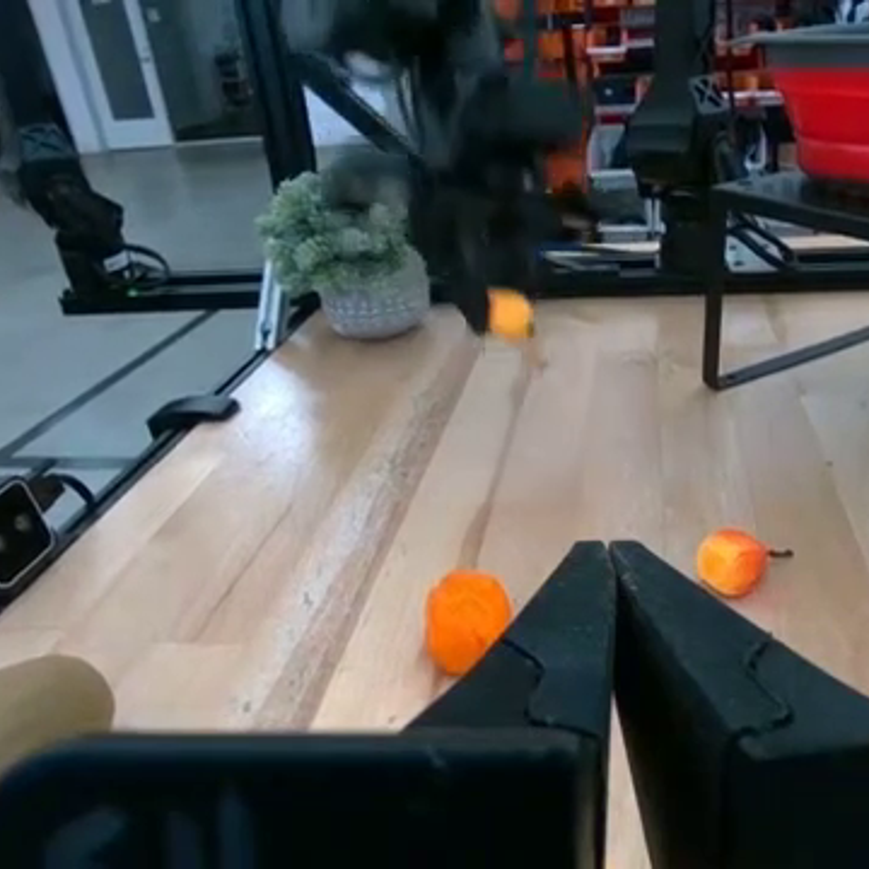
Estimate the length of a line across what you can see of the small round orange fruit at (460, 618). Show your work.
Actual span ~ 4.0 cm
Opposite edges: (428, 651), (498, 581)
Span in the image = sqrt((498 - 428)**2 + (651 - 581)**2) = 99 px
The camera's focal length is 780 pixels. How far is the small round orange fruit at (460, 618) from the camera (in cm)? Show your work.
Depth = focal length * actual span / span in the image = 780 * 4.0 / 99 = 31.5 cm
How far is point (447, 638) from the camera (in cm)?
31.5
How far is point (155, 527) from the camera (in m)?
0.442
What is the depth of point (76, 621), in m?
0.374
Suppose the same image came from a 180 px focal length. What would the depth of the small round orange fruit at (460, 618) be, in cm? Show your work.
Depth = focal length * actual span / span in the image = 180 * 4.0 / 99 = 7.3 cm
